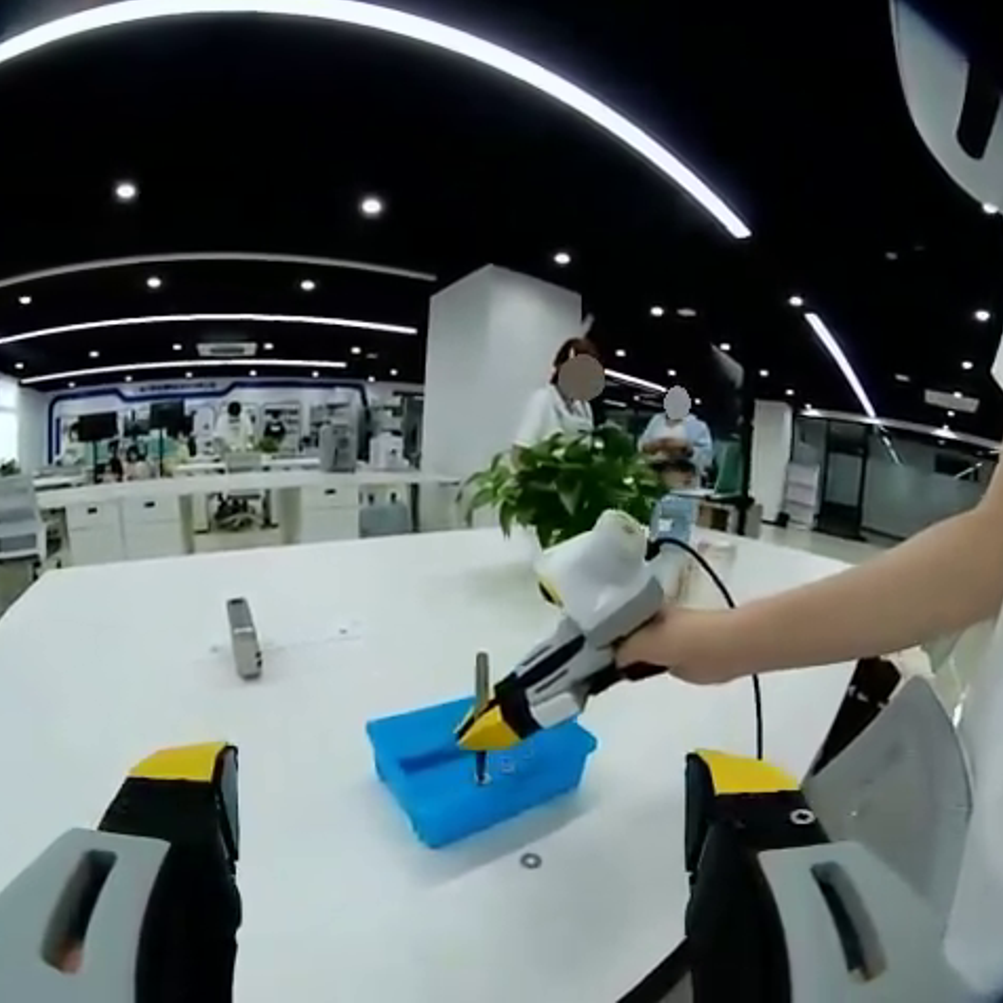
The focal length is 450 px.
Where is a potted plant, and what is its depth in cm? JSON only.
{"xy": [553, 487], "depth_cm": 77.4}
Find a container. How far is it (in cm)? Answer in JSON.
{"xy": [426, 770], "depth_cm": 36.2}
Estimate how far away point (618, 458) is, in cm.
79.0
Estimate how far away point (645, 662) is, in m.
0.276
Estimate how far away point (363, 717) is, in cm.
43.9
